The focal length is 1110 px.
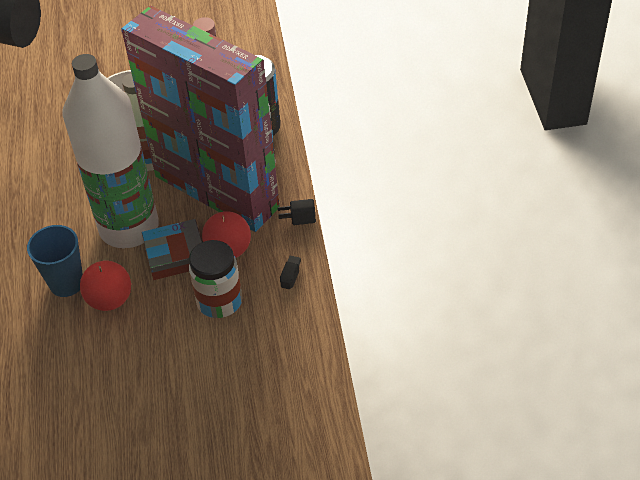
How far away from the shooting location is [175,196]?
1.639m

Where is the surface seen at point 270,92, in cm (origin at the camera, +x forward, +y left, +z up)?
(163.6, 7.3, 21.7)

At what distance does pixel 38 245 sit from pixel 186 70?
0.319m

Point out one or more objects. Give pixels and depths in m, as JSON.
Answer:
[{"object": "bottle", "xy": [109, 156], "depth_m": 1.437}, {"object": "plug", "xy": [290, 272], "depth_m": 1.515}]

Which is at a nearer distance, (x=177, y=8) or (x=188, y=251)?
(x=188, y=251)

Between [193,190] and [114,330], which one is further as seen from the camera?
[193,190]

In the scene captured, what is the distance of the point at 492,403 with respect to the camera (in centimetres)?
237.8

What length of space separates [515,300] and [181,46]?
134.7 cm

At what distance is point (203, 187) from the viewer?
1594mm

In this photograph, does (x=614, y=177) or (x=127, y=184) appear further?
(x=614, y=177)

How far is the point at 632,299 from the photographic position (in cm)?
253.4

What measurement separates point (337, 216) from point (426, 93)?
491 mm

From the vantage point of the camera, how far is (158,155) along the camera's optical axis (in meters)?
1.614

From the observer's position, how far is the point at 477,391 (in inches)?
94.43

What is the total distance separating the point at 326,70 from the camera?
3.065 meters

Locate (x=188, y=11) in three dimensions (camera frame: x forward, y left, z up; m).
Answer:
(1.908, 0.226, 0.392)

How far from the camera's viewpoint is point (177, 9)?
1912 millimetres

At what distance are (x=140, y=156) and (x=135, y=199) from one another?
6.4 centimetres
